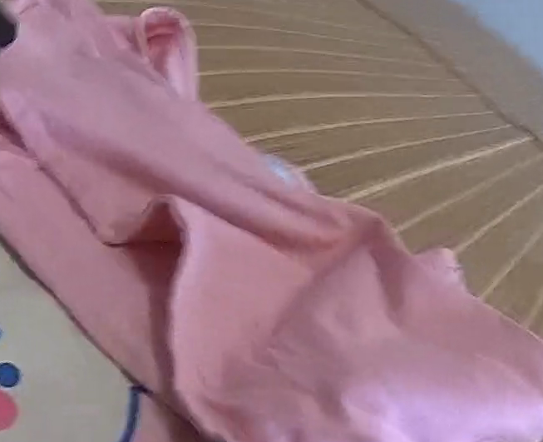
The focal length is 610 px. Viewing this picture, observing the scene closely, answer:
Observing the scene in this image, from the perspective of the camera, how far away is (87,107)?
0.795ft

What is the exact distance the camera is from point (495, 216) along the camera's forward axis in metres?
0.417

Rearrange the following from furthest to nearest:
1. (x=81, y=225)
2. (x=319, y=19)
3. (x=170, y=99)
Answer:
(x=319, y=19)
(x=170, y=99)
(x=81, y=225)

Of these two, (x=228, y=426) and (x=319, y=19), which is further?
(x=319, y=19)

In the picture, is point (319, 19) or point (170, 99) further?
point (319, 19)

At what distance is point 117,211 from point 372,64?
40.8 centimetres

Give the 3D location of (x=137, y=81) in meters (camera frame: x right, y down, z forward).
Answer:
(-0.061, -0.065, 0.277)

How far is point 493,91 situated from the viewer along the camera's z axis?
0.828 meters

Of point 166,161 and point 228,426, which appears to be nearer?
point 228,426

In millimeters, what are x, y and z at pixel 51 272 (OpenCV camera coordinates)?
(-67, 14, 180)

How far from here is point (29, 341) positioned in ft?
0.526

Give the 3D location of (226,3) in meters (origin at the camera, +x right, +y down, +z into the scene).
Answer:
(-0.038, -0.179, 0.489)

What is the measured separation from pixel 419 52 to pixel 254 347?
632mm

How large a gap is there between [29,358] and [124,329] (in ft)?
0.101

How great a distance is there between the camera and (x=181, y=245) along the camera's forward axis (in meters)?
0.214

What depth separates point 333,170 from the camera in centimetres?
33.6

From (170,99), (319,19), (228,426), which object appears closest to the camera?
(228,426)

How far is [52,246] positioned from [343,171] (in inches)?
7.45

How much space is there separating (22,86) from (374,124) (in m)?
0.262

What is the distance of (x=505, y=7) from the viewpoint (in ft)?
5.032

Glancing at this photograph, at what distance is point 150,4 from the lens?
406 millimetres

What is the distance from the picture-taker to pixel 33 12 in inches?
11.39

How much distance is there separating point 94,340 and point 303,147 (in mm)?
195
